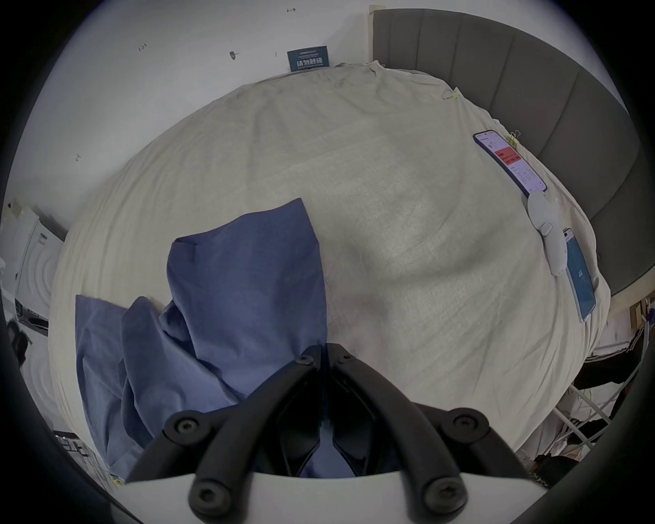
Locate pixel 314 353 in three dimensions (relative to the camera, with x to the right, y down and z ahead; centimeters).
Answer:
(-0.7, 4.8, 9.5)

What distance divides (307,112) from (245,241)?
0.301m

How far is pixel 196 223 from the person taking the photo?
218 millimetres

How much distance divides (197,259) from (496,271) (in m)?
0.330

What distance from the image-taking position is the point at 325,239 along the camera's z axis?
190mm

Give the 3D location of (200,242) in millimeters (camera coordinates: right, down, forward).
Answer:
(-151, -23, 197)

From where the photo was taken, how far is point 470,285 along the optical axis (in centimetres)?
15.7

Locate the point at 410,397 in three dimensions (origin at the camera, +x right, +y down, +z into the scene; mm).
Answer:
(70, 114, 128)

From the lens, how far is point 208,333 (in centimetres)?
15.5

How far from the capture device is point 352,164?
0.749 feet

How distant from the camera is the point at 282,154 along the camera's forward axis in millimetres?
251

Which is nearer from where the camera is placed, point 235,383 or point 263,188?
point 235,383

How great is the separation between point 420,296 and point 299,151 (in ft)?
0.803

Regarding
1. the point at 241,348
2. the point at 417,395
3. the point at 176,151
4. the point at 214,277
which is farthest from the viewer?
the point at 176,151

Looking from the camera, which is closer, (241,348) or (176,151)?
(241,348)

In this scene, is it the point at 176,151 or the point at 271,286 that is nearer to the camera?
the point at 271,286

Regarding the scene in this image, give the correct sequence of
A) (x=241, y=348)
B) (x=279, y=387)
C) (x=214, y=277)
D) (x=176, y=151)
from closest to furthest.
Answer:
1. (x=279, y=387)
2. (x=241, y=348)
3. (x=214, y=277)
4. (x=176, y=151)

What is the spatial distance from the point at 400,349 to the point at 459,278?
0.089m

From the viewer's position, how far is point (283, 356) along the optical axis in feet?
0.484

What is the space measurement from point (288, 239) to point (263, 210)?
0.060m

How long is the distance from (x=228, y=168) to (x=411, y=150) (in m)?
0.277

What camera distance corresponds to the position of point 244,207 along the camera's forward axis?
21.7 centimetres

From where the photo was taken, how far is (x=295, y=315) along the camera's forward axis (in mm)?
159
